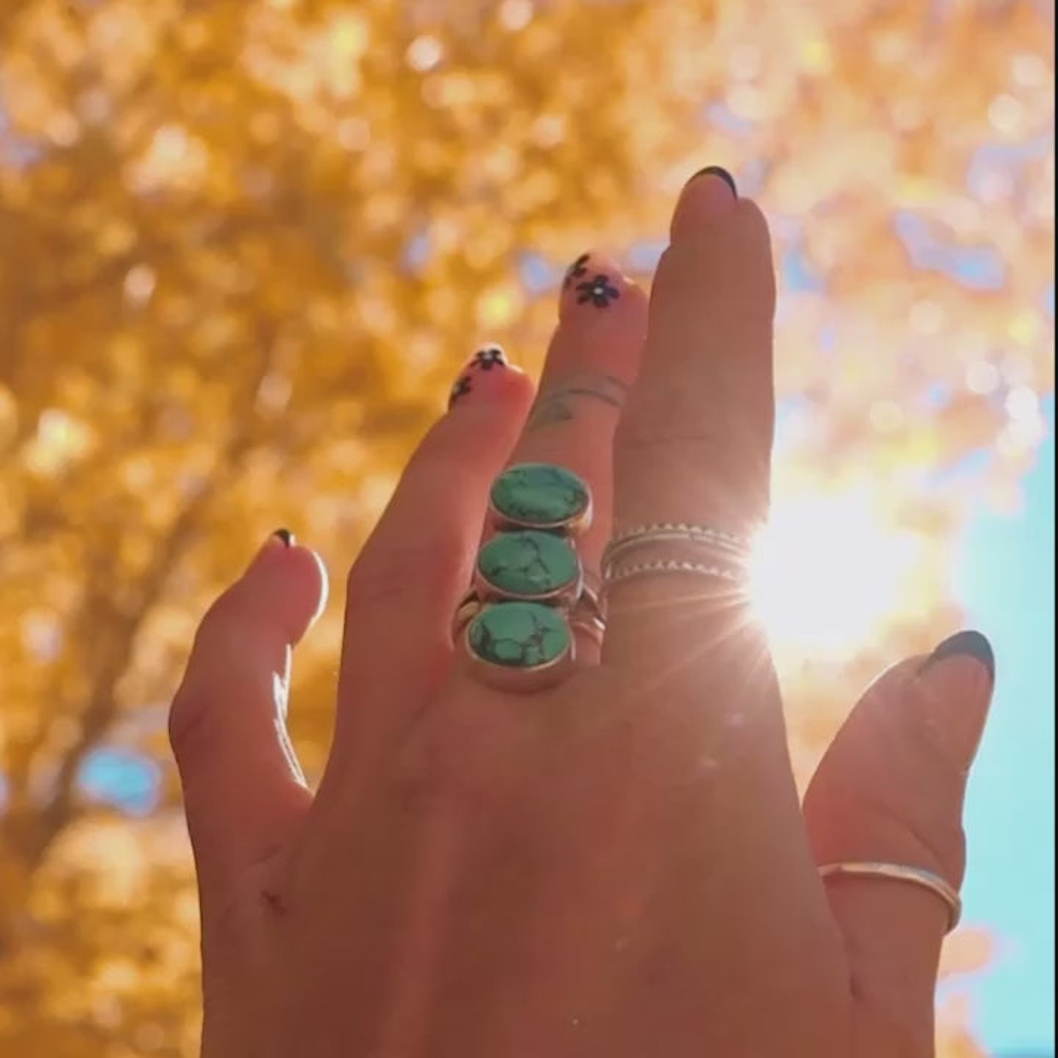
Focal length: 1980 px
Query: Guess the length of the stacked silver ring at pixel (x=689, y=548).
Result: It measures roughly 1.9 centimeters.
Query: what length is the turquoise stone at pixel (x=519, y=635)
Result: About 1.3 centimeters.
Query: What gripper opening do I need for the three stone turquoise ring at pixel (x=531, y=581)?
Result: 1.6 centimeters, roughly.
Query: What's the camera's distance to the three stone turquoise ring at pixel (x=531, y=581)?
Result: It's roughly 25.4 centimeters from the lens.
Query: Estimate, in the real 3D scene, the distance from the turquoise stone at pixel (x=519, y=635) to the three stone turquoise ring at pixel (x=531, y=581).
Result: ~0.7 centimeters
